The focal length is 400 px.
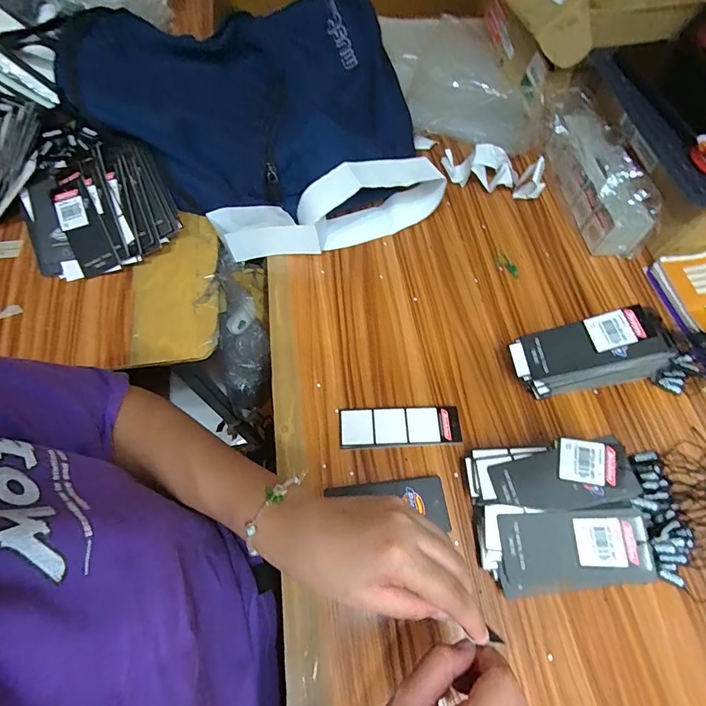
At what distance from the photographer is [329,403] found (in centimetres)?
41.0

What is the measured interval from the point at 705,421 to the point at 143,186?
26.37 inches

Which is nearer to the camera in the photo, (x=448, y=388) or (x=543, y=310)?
(x=448, y=388)

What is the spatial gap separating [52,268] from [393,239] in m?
0.410

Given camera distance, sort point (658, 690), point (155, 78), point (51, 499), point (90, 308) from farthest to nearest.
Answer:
1. point (155, 78)
2. point (90, 308)
3. point (658, 690)
4. point (51, 499)

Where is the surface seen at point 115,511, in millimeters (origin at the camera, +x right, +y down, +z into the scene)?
(-139, 92, 232)

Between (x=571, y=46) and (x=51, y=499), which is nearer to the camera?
(x=51, y=499)

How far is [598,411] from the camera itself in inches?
16.34

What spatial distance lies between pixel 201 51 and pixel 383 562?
68.8 centimetres

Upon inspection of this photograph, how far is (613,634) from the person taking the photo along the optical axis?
1.089 feet

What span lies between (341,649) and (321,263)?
1.279 feet

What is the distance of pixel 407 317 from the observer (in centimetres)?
45.7

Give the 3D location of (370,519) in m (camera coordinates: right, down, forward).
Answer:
(0.010, 0.101, 0.242)

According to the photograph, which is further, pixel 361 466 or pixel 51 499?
pixel 361 466

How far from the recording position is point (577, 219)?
52.2cm

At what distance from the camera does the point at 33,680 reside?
0.171 meters

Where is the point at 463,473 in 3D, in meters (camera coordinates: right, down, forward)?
(0.106, 0.116, 0.383)

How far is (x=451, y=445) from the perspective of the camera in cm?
39.2

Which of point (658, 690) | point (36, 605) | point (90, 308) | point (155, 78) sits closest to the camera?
point (36, 605)

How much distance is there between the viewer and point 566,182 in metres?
0.545

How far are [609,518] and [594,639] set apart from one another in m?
0.106

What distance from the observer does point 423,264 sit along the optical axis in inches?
19.39

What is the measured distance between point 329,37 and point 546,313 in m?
0.471
